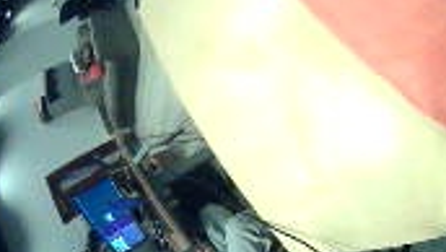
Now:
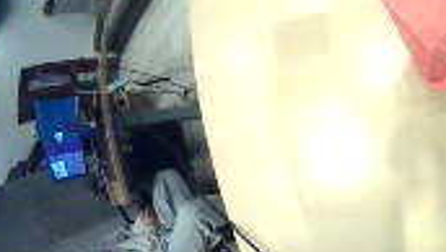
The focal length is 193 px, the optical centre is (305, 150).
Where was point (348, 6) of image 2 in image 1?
[271, 20]
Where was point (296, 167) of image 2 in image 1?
[295, 160]
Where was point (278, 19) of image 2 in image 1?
[231, 54]
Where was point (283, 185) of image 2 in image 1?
[293, 178]
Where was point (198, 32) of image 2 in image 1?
[183, 88]
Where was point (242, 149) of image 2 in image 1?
[253, 163]
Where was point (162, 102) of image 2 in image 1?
[188, 152]
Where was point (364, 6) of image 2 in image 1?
[281, 14]
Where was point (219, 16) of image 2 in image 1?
[192, 70]
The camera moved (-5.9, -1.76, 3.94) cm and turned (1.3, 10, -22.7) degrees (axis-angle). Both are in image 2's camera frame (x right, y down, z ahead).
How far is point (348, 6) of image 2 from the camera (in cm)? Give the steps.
In image 1: (271, 20)
Lens distortion: too large to triangulate
Depth ~ 17.2 cm
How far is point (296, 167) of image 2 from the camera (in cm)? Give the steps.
In image 1: (295, 160)
Lens distortion: small
Corrected for the turn = (295, 160) rotated by (-1.3, -10, 22.7) degrees = (257, 153)
Shift in x = 257 - 296 = -39 px
Pixels from centre = 257 - 305 = -48 px
Depth = (focal length * move right - pixels from centre * move ahead) / shift = (193 * (-5.9) - (-48) * 3.94) / (-39) = (-1138.7 - (-189.12)) / (-39) = -949.58 / (-39) = 24.3 cm
